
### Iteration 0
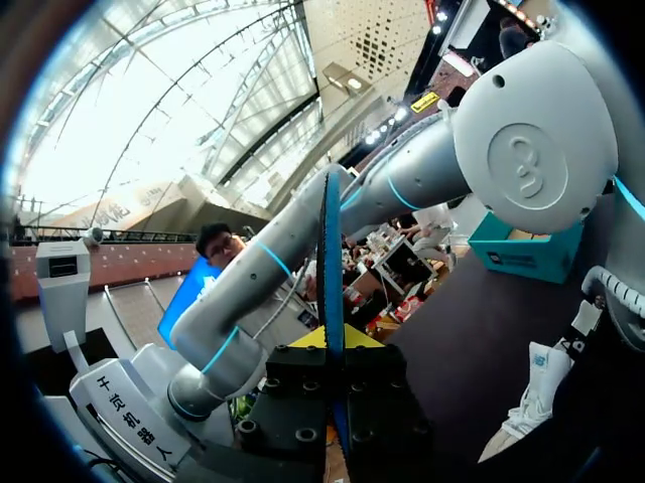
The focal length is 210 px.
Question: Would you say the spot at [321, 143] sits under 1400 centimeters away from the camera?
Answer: yes

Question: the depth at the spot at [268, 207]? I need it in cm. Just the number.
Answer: 730

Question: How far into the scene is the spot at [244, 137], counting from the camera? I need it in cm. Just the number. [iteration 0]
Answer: 504

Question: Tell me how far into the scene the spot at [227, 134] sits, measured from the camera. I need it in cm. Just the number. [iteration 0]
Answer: 440


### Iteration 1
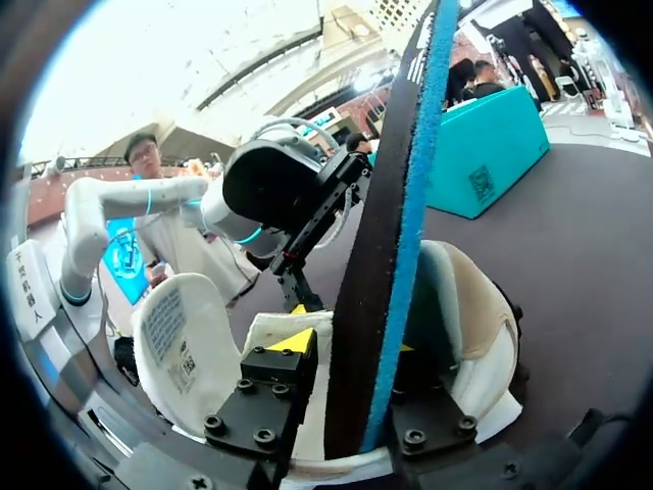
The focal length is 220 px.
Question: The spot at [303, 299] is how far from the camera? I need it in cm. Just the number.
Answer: 17

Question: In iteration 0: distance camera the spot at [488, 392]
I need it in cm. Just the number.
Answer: 28

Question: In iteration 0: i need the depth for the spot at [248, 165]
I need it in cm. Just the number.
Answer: 575

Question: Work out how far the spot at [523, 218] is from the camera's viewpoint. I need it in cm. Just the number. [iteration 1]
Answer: 19

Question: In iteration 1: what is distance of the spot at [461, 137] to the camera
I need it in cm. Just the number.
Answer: 22

